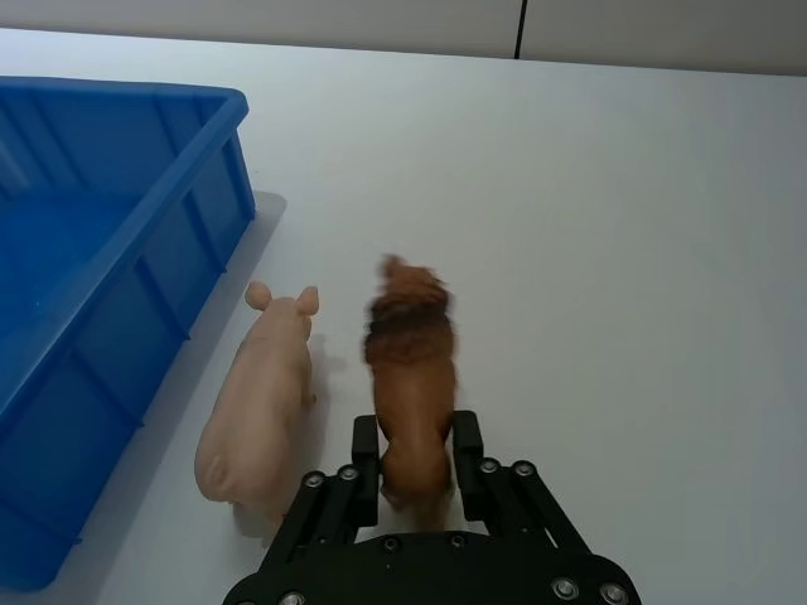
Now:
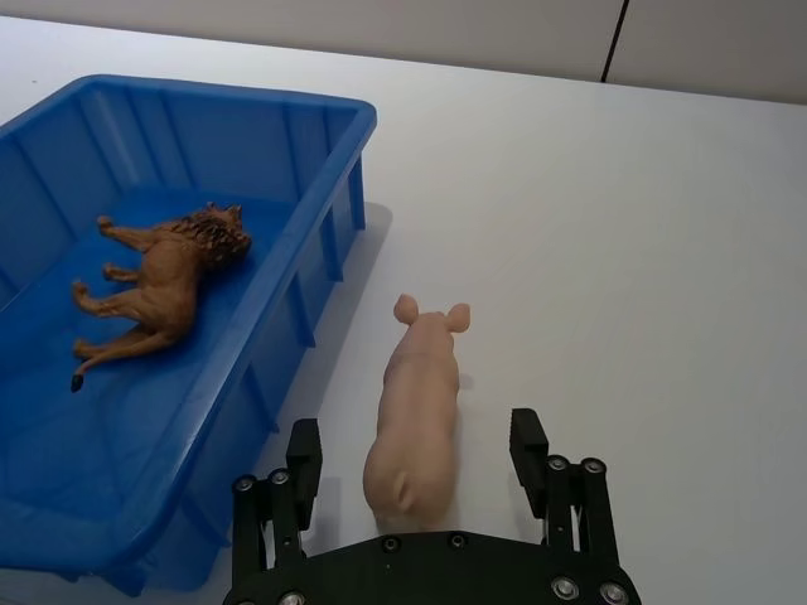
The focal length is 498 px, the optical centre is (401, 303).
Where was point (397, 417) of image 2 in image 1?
[227, 401]
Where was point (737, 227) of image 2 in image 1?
[627, 194]
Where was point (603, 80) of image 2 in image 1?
[515, 56]
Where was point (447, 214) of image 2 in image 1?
[341, 199]
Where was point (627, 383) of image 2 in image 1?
[500, 354]
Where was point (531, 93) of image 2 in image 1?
[441, 73]
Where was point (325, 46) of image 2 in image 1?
[238, 36]
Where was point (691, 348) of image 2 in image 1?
[568, 316]
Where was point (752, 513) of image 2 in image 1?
[605, 471]
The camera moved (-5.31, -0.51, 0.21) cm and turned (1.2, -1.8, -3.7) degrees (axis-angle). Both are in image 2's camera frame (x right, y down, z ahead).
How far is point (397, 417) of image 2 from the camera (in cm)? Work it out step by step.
Same point in image 1: (227, 401)
Lens distortion: small
Corrected for the turn = (227, 401) rotated by (-1.2, 1.8, 3.7) degrees = (237, 400)
Parallax in x = 237 - 397 = -160 px
Pixels from centre = 237 - 401 = -164 px
Depth = (focal length * move right - pixels from centre * move ahead) / parallax = (498 * (-5.31) - (-164) * 0.21) / (-160) = (-2644.38 - (-34.44)) / (-160) = -2609.94 / (-160) = 16.3 cm
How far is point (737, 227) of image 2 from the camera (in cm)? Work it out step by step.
Same point in image 1: (627, 194)
Lens distortion: small
Corrected for the turn = (627, 194) rotated by (-1.2, 1.8, 3.7) degrees = (652, 219)
Parallax in x = 652 - 737 = -85 px
Pixels from centre = 652 - 401 = 251 px
Depth = (focal length * move right - pixels from centre * move ahead) / parallax = (498 * (-5.31) - 251 * 0.21) / (-85) = (-2644.38 - 52.71) / (-85) = -2697.09 / (-85) = 31.7 cm
